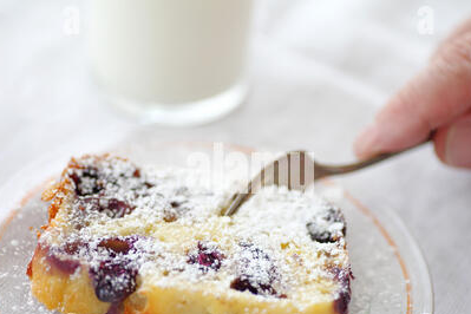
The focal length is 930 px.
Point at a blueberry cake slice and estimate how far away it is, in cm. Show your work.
Position in the image: (190, 256)
Endpoints: (41, 230), (348, 282)
Span in the image = sqrt((348 - 41)^2 + (282 - 230)^2) = 311 px
Physical span: about 9.2 cm
Depth = focal length * physical span / span in the image = 930 * 9.2 / 311 = 27.5 cm
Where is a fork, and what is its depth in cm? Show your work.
Position in the image: (299, 175)
Endpoints: (223, 205), (429, 139)
Span in the image = sqrt((429 - 223)^2 + (205 - 139)^2) = 216 px
Physical span: about 7.5 cm
Depth = focal length * physical span / span in the image = 930 * 7.5 / 216 = 32.3 cm
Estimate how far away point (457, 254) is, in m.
0.346
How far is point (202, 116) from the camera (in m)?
0.400
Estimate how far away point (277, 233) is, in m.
0.290
